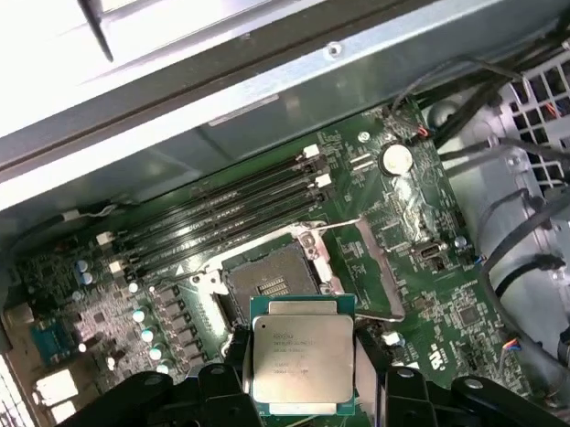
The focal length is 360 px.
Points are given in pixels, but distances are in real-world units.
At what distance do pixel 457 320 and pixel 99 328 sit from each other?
256 millimetres

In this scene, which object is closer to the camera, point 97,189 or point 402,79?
point 97,189

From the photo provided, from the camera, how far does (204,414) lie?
0.084 m

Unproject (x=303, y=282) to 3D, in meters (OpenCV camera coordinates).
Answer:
(0.013, 0.048, 0.252)

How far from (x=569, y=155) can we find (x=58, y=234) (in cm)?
32.6

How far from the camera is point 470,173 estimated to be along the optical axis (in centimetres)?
27.0

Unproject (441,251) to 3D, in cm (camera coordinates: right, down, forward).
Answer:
(11.1, 2.7, 25.6)

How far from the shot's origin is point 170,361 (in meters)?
0.254

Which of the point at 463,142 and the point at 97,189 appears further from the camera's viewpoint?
the point at 463,142

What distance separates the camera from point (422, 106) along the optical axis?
0.879 feet

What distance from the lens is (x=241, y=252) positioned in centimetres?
25.3

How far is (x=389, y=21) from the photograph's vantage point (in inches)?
4.04

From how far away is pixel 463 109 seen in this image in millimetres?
261

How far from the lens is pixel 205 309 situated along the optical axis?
254mm

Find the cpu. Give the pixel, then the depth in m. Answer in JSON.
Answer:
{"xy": [304, 358], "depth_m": 0.148}

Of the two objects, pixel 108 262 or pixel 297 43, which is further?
pixel 108 262

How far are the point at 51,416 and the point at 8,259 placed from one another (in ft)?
0.344

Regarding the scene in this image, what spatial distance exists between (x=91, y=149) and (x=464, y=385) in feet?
0.415
